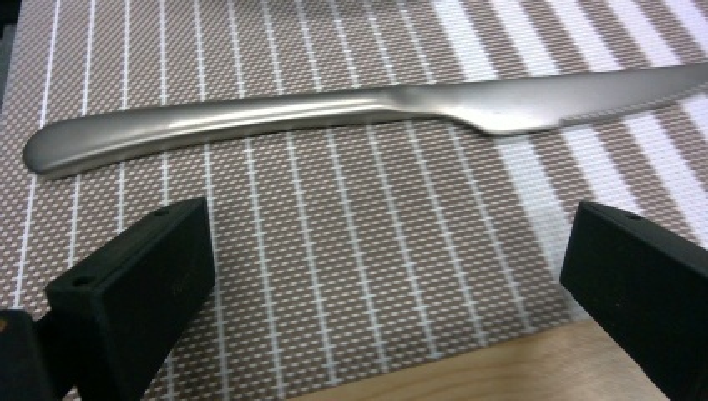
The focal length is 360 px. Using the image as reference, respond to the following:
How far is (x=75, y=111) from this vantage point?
11.7 centimetres

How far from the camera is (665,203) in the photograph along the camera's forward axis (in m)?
0.11

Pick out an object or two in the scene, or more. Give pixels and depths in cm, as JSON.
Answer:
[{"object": "knife", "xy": [368, 114], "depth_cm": 11.3}]

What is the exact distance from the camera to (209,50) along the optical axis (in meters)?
0.13

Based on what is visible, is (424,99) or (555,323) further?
(424,99)

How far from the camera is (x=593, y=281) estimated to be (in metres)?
0.08

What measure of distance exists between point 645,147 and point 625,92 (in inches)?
0.77

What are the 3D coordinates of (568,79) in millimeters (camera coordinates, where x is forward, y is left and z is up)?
(119, -71, 40)

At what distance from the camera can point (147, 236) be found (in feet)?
0.22

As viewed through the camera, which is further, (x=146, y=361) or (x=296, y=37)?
(x=296, y=37)

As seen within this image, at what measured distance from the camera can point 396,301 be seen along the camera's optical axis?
0.10 meters

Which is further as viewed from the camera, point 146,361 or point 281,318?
point 281,318

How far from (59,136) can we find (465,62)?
131 mm

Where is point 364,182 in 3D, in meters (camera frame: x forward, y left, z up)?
(0.108, -0.003, 0.005)

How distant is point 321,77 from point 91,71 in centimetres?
7.9

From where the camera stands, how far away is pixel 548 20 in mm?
137

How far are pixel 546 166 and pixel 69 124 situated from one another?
144mm

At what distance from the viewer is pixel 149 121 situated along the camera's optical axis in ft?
0.35
